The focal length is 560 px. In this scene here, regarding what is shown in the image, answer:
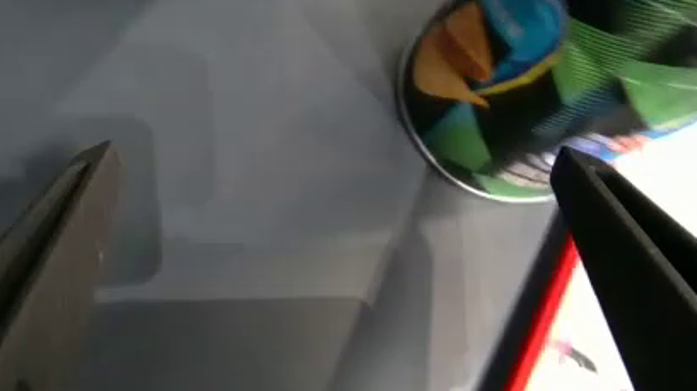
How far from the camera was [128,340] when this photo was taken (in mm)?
133

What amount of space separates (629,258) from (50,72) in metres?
0.148

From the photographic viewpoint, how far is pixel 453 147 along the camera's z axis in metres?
0.156

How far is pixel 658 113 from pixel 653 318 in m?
0.041

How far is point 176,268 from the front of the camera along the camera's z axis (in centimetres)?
14.1

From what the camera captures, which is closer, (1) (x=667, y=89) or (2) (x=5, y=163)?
(1) (x=667, y=89)

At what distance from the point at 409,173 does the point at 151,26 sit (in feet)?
0.290

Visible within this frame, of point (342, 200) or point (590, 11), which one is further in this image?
point (342, 200)

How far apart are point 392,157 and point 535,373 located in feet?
0.237

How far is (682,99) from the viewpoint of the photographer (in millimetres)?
110

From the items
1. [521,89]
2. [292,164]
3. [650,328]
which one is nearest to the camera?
[650,328]

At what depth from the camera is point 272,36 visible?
17.1 centimetres

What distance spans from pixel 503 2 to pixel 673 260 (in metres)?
0.060

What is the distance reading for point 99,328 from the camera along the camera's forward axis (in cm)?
13.2

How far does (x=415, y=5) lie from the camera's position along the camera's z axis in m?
0.188

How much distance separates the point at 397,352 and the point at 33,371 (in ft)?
0.305

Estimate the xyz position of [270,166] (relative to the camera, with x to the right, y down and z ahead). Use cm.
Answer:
(-2.2, -0.8, 15.7)

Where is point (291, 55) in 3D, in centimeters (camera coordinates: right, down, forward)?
(-1.8, -4.3, 17.0)

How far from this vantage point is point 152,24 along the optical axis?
16.2cm

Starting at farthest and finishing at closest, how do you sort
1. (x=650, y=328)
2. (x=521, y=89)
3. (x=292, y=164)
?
(x=292, y=164) → (x=521, y=89) → (x=650, y=328)

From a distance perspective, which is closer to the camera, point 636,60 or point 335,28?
point 636,60

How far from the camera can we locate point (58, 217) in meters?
0.094

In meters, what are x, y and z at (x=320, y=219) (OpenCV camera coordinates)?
(-0.008, 0.007, 0.156)
